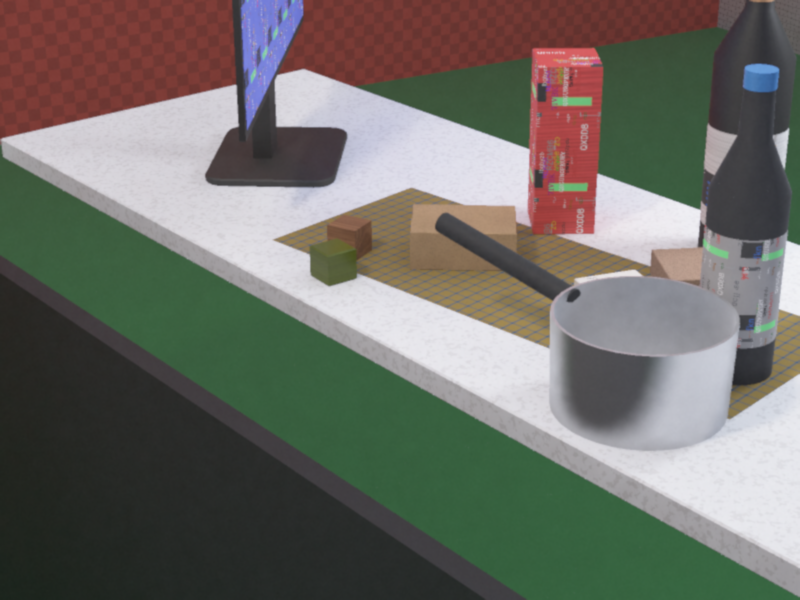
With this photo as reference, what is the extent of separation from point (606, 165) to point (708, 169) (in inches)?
94.52

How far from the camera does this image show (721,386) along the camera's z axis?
133.3 cm

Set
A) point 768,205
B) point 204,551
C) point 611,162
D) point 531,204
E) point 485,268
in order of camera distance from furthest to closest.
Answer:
point 611,162 > point 531,204 > point 485,268 > point 768,205 > point 204,551

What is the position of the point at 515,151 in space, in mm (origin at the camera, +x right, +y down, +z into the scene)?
(158, -203, 2056)

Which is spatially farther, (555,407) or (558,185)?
(558,185)

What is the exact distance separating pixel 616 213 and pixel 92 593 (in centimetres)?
78.4

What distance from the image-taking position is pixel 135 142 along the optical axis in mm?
2098

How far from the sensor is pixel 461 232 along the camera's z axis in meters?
1.487

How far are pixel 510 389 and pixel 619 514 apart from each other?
3.732 ft

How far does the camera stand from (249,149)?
2038 mm

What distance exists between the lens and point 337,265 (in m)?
1.647

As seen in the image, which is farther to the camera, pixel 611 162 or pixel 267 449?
pixel 611 162

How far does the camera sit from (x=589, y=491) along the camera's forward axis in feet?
8.441

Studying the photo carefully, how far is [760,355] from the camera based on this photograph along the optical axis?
1430 mm

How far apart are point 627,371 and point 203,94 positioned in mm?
1182

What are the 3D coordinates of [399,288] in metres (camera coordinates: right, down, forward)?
(-0.001, -0.013, 1.646)

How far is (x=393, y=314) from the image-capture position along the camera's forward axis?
62.47 inches
